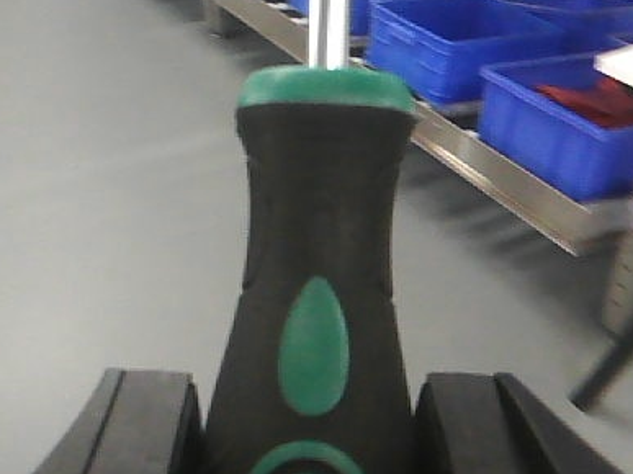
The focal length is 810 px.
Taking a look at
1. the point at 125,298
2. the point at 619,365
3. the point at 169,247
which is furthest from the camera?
the point at 169,247

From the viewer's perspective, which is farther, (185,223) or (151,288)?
(185,223)

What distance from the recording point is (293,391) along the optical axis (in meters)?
0.100

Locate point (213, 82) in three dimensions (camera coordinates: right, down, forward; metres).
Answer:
(-0.349, -0.525, 2.727)

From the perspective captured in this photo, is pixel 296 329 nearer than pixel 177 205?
Yes

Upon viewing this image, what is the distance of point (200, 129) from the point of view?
8.059 ft

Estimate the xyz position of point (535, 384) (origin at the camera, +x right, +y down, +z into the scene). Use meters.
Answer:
(0.436, 0.295, 1.629)

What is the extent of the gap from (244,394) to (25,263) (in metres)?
1.944

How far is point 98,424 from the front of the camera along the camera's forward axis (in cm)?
9.7

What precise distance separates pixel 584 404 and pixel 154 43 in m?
2.082

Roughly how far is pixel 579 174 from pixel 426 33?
1.731 ft

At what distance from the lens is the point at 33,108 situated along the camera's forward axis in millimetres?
2558

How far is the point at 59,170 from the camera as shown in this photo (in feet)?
7.406

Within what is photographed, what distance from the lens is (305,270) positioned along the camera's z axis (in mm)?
106

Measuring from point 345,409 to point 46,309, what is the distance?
1801mm

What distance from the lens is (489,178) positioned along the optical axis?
67.10 inches

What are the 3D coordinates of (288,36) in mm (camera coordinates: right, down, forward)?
(-78, -566, 2267)

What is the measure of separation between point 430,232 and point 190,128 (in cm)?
85.9

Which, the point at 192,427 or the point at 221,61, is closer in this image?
the point at 192,427

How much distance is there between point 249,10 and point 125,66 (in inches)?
24.67

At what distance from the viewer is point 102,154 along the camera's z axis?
233.4cm

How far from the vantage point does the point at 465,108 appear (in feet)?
6.134

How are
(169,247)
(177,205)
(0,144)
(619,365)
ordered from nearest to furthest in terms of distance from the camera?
(619,365), (169,247), (177,205), (0,144)
